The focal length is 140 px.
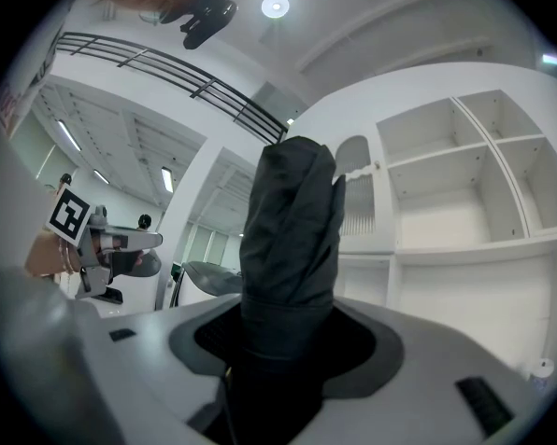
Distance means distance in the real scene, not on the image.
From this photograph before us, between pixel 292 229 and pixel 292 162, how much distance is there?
1.70 inches

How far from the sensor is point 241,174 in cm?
248.7

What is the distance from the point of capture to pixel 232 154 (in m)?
1.671

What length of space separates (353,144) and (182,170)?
10.304 ft

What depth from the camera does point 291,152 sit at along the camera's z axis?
0.290 ft

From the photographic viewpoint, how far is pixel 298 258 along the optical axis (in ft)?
0.258

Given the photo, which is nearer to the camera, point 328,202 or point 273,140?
point 328,202

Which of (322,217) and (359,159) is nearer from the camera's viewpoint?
(322,217)

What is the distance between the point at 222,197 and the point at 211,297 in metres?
3.211

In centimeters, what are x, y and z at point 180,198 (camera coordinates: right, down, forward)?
(-96.6, -24.2, 124.0)

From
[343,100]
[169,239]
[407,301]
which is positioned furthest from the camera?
[343,100]

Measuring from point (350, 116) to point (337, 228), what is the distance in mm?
1561

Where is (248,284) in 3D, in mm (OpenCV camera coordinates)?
(-19, 38, 83)

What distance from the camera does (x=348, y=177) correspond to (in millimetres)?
548

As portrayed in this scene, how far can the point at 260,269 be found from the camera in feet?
0.265

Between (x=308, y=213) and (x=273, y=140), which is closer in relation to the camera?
(x=308, y=213)

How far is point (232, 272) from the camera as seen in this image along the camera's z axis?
0.771 m

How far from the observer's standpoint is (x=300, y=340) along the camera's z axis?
0.238 feet

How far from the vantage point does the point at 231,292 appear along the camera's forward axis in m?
0.693

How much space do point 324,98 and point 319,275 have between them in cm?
272.1

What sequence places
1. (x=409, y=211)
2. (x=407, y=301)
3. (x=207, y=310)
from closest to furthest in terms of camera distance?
1. (x=207, y=310)
2. (x=407, y=301)
3. (x=409, y=211)

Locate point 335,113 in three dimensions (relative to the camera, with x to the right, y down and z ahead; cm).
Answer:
(63.3, -126.8, 131.3)

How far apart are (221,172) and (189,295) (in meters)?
2.234
